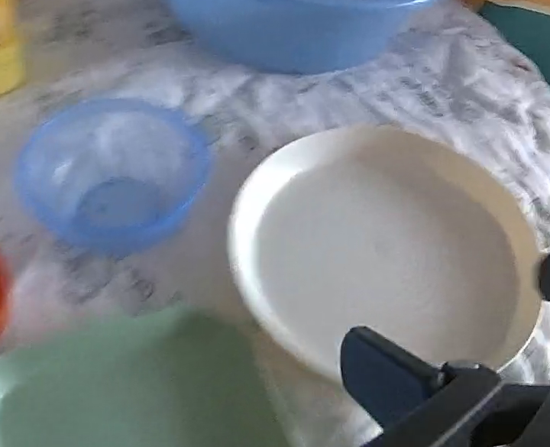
Question: Determine the additional camera distance of point (56, 385) over point (381, 378). I need it in centimetres.
Answer: 13.4 centimetres

Question: Determine the additional camera distance of point (289, 217) over point (309, 334). I need it in centimetres.
Answer: 5.0 centimetres

Question: Determine the additional camera distance of point (375, 189) over point (489, 329). I need it in centimetres.
Answer: 5.8 centimetres

Question: Distance of point (208, 118) from the lens in centimetres?
Answer: 38.5 centimetres

Question: Between point (289, 217) and point (375, 189), what's the distance in centimetres?
Answer: 6.2 centimetres

Question: Could you work out the distance between point (208, 118) and point (381, 378) in centimetres?
Answer: 29.4 centimetres

Question: Please estimate how far point (489, 329) lies from point (309, 334). I need it in centimetres.
Answer: 10.5 centimetres

